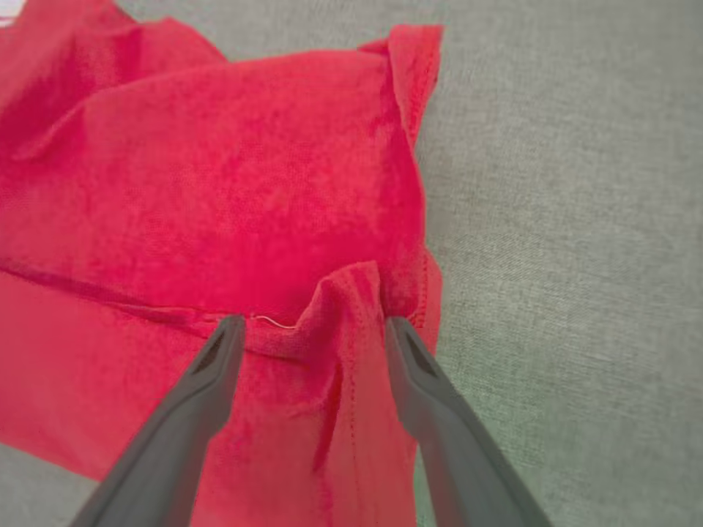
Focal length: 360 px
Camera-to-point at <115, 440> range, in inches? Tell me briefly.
5.3 inches, roughly.
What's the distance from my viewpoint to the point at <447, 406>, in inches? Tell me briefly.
Its depth is about 3.0 inches.
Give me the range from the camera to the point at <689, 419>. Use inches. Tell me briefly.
Around 5.5 inches.
